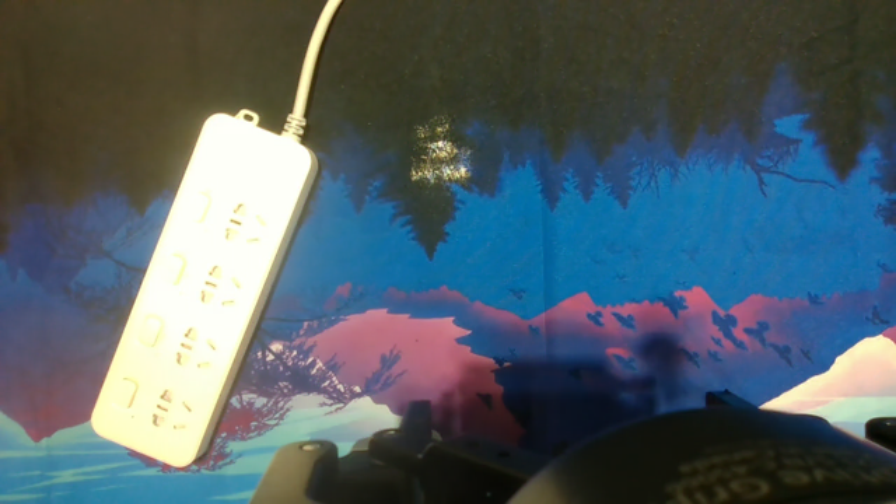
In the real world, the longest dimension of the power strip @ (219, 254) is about 21.8 centimeters.
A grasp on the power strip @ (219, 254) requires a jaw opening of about 7.4 centimeters.
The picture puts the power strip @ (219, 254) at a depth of 39.9 centimeters.
